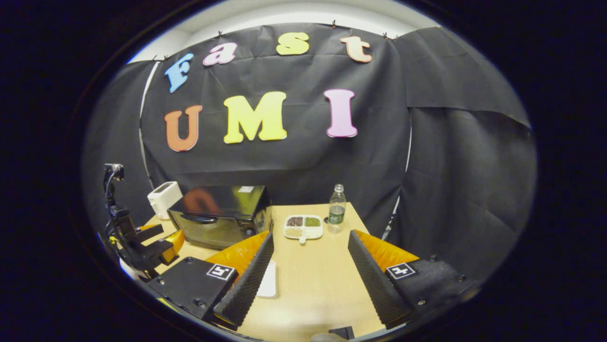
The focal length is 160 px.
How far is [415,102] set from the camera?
59.9cm

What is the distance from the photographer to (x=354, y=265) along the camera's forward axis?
0.380 m

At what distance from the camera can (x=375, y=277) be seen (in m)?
0.064

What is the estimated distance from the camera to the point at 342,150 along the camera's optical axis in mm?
793

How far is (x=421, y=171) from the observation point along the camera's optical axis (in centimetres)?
65.8

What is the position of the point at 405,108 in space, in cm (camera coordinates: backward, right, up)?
(-69.9, 61.6, 42.9)

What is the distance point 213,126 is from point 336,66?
0.794 m

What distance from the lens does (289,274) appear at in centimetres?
36.2

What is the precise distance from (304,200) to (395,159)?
0.623 metres

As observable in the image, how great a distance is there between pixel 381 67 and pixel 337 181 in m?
0.851

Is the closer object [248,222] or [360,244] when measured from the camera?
[360,244]

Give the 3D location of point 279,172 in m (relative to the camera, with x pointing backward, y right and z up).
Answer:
(-0.823, -0.132, -0.009)

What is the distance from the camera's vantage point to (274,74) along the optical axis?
2.191 feet

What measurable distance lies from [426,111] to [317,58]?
67.2 centimetres

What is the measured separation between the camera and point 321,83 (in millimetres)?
686

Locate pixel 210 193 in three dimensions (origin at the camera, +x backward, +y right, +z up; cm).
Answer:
(-50.6, -36.0, -9.8)

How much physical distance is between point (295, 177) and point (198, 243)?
61.4cm

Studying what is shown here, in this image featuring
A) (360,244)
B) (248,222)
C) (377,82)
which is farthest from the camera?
(377,82)

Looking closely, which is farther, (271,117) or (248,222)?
(271,117)

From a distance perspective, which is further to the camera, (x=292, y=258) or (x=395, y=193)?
(x=395, y=193)

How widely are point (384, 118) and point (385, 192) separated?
52.3 centimetres

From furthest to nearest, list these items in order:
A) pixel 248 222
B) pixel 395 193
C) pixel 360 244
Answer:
pixel 395 193
pixel 248 222
pixel 360 244

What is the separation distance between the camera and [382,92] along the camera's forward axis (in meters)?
0.685
